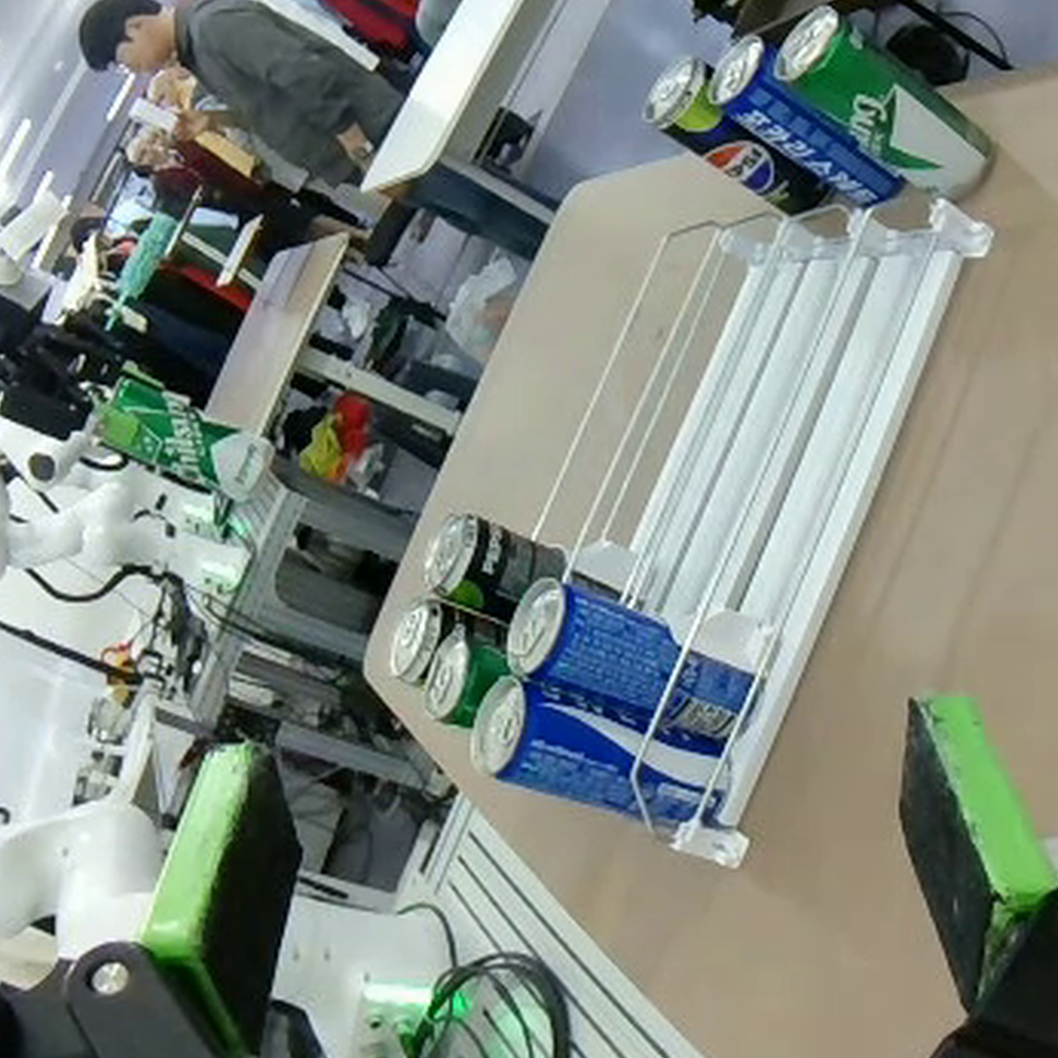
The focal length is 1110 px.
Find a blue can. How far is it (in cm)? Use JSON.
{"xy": [753, 99], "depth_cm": 64.1}
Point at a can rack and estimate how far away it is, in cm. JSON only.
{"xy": [753, 444], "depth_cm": 70.0}
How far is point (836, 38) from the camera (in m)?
0.57
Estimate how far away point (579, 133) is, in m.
3.87
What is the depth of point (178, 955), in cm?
9.8
